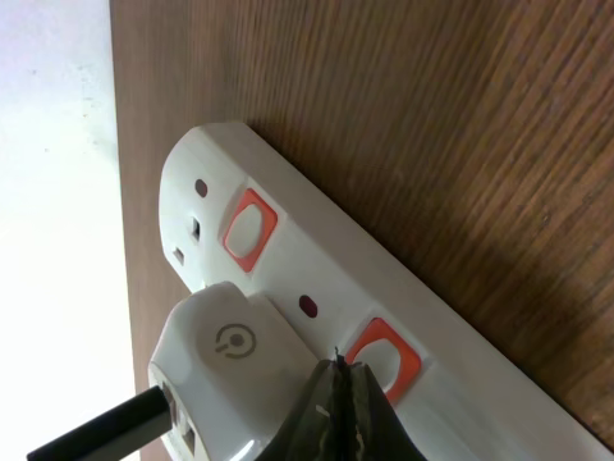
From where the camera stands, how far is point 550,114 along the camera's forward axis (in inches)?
2.95

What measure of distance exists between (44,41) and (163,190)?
115mm

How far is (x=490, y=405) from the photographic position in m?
0.084

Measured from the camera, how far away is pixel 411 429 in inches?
3.69

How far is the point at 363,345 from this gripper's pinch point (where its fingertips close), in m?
0.011

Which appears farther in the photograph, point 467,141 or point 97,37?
point 97,37

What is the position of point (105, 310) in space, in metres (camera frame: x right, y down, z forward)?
(-0.162, 0.065, 0.351)

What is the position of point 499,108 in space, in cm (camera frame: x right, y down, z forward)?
(4.0, -2.5, 8.2)

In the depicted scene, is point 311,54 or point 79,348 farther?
point 79,348

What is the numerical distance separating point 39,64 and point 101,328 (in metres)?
0.224

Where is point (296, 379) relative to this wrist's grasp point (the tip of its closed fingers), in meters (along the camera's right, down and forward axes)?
(-0.011, 0.000, 0.002)

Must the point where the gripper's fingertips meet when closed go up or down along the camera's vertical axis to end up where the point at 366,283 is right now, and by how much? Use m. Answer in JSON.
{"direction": "up", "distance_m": 0.022}

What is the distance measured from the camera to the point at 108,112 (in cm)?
24.9

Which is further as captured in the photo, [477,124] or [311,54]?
[311,54]

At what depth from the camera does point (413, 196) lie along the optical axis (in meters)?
0.105

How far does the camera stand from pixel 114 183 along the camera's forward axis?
0.925 feet

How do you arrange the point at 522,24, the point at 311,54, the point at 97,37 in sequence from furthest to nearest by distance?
the point at 97,37 → the point at 311,54 → the point at 522,24

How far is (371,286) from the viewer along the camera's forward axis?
0.335ft

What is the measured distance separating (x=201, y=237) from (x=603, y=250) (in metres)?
0.116

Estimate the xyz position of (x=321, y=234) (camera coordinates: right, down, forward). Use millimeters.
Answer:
(4, 1, 112)

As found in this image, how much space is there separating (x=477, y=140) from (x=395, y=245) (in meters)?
0.038

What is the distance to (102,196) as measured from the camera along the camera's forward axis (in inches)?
11.11

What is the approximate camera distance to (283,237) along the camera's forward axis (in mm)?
117

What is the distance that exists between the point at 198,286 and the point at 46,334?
23.7cm

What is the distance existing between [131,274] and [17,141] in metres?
0.130

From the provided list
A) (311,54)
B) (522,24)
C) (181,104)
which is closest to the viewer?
(522,24)

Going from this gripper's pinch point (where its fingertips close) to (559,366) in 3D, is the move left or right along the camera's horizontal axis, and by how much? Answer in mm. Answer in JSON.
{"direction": "right", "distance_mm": 48}
